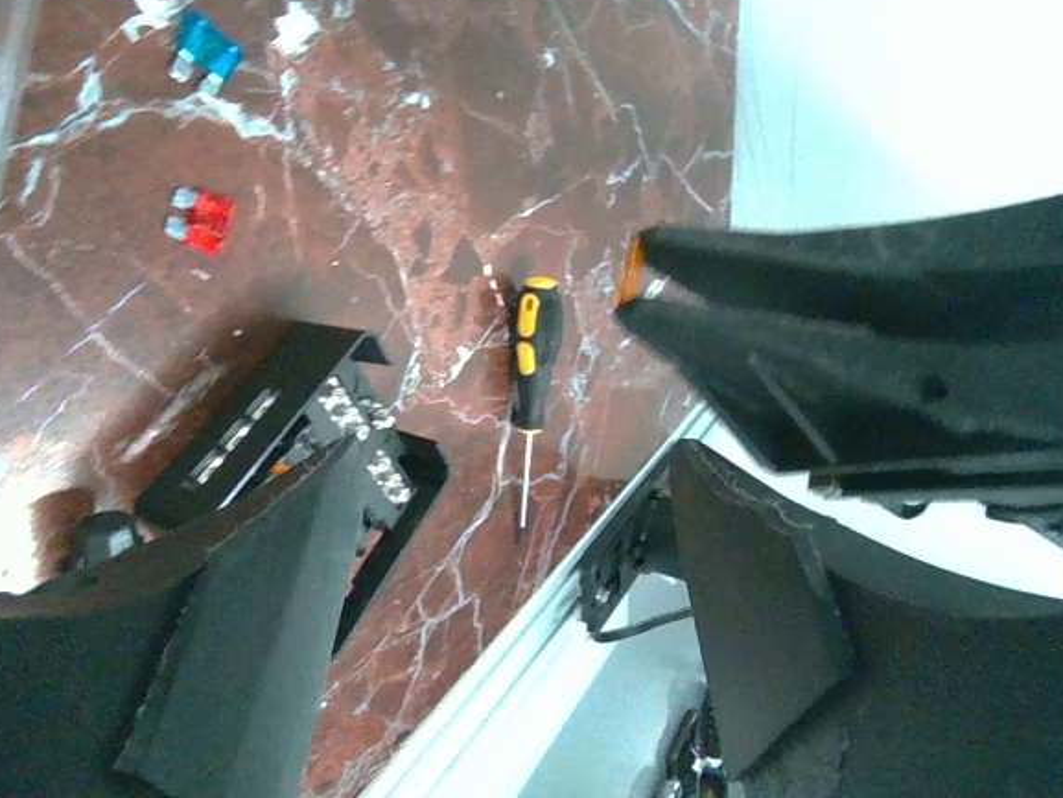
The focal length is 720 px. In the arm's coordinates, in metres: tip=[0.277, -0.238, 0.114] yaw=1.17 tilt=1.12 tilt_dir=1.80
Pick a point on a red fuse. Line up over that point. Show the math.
Red fuse: at (199, 222)
Where the gripper would land: (141, 353)
Error right in the image ≈ 0.024 m
Error up in the image ≈ 0.036 m
Image right, in the arm's axes = (cos(yaw), sin(yaw)) = (cos(1.17), sin(1.17)) = (0.390, 0.921)
Image up, in the arm's axes = (-sin(yaw), cos(yaw)) = (-0.921, 0.390)
Move = error right × image right + error up × image up = 0.024 × (0.390, 0.921) + 0.036 × (-0.921, 0.390) = (-0.024, 0.036) m
New position = tip + move = (0.277, -0.238) + (-0.024, 0.036) = (0.253, -0.202) m
Length of the move = √((-0.024)² + 0.036²) = 0.043 m
Lined up already (within 0.02 m)? 0.043 ≥ 0.02, so no
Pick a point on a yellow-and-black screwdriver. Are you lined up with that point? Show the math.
Yellow-and-black screwdriver: at (540, 301)
Where the gripper would land: (141, 353)
Error right in the image ≈ 0.198 m
Error up in the image ≈ -0.023 m, ignoring height (the point only appears above the landing spot because of the viewpoint)
Image right, in the arm's axes = (cos(yaw), sin(yaw)) = (cos(1.17), sin(1.17)) = (0.390, 0.921)
Image up, in the arm's axes = (-sin(yaw), cos(yaw)) = (-0.921, 0.390)
Move = error right × image right + error up × image up = 0.198 × (0.390, 0.921) + (-0.023) × (-0.921, 0.390) = (0.098, 0.173) m
New position = tip + move = (0.277, -0.238) + (0.098, 0.173) = (0.375, -0.065) m
Length of the move = √(0.098² + 0.173²) = 0.199 m
Lined up (within 0.02 m)? 0.199 ≥ 0.02, so no
